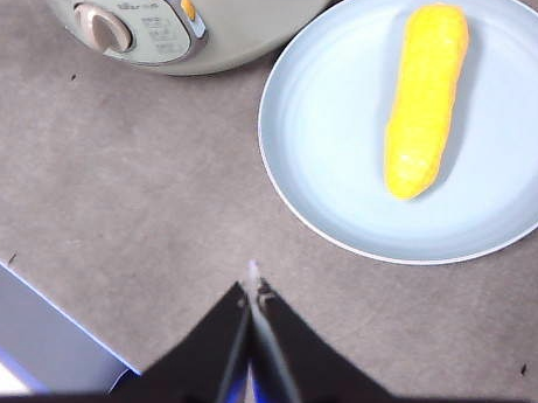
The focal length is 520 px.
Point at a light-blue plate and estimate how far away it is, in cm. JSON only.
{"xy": [521, 134], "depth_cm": 33.0}
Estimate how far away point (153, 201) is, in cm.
38.3
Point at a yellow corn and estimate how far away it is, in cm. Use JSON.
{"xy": [435, 37], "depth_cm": 32.7}
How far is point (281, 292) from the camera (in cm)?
33.6
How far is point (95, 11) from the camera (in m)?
0.321
